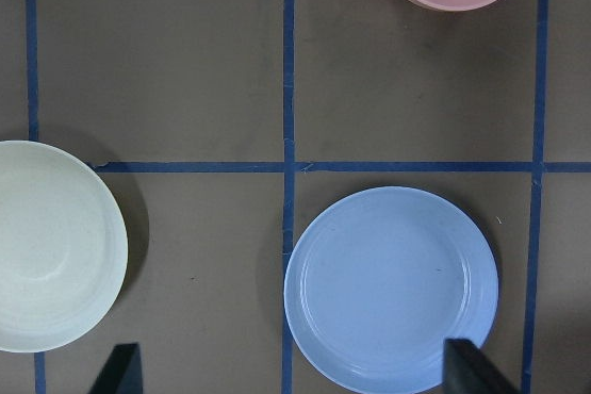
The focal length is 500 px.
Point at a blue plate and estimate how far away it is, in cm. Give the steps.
Position in the image: (391, 291)
Edges: (310, 363), (468, 217)
Size in pixels = sqrt((468 - 310)^2 + (363 - 217)^2) = 215 px
Physical size ≈ 20.5 cm
Distance = focal length * physical size / size in pixels = 500 * 20.5 / 215 = 47.7 cm
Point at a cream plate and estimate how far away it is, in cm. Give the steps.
Position in the image: (21, 245)
Edges: (21, 141), (21, 353)
Size in pixels = 353 - 141 = 212 px
Physical size ≈ 20.0 cm
Distance = focal length * physical size / size in pixels = 500 * 20.0 / 212 = 47.2 cm
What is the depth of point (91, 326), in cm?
46.6
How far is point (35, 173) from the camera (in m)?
0.471
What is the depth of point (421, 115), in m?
0.478
